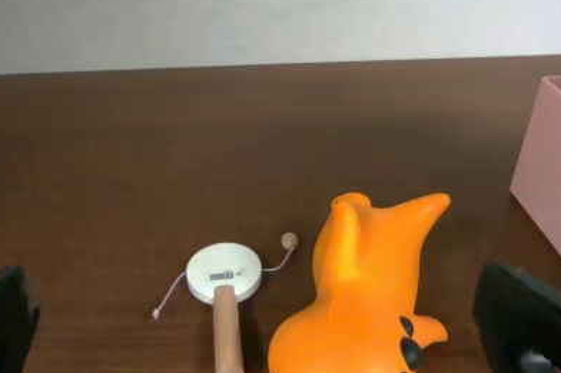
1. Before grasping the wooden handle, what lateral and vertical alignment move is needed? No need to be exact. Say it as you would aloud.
left: seventeen millimetres, down: one hundred forty-eight millimetres
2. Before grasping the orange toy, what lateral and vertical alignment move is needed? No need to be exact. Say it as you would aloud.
right: forty-three millimetres, down: one hundred four millimetres
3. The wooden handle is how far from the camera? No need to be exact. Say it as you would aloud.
two hundred fifty-seven millimetres
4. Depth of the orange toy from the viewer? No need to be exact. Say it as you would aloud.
two hundred six millimetres
